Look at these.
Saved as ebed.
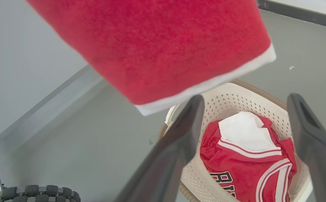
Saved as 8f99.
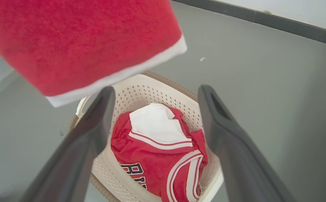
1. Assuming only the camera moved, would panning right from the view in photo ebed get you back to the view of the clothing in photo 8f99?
Yes.
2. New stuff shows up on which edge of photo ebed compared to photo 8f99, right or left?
Left.
